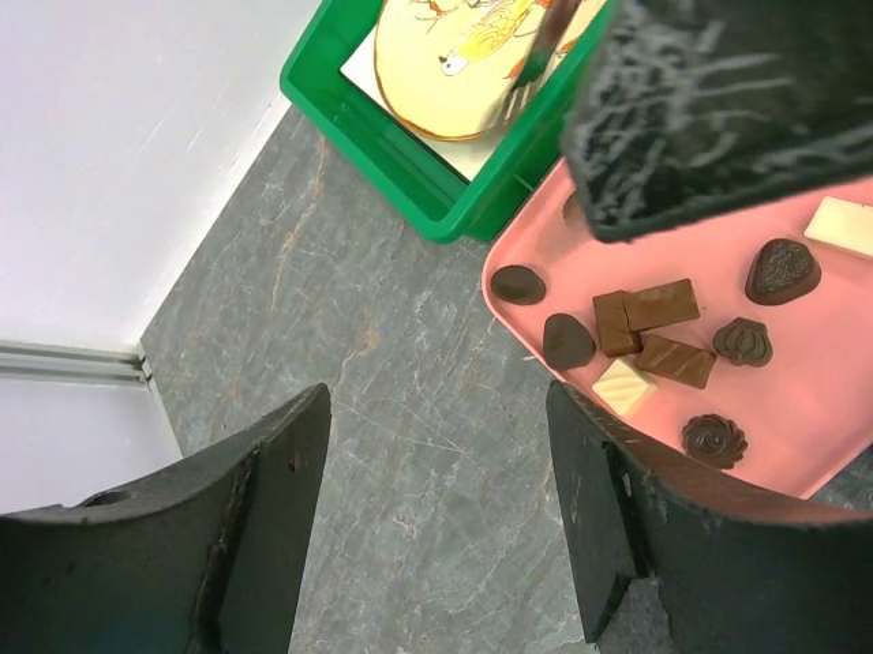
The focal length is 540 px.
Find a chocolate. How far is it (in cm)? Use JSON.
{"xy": [786, 271], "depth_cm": 25.6}
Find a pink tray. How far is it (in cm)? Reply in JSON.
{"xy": [801, 408], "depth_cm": 25.6}
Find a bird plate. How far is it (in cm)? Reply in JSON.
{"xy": [450, 55], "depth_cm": 39.0}
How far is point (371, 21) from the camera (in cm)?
44.2
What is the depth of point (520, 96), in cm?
34.4
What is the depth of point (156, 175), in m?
0.53
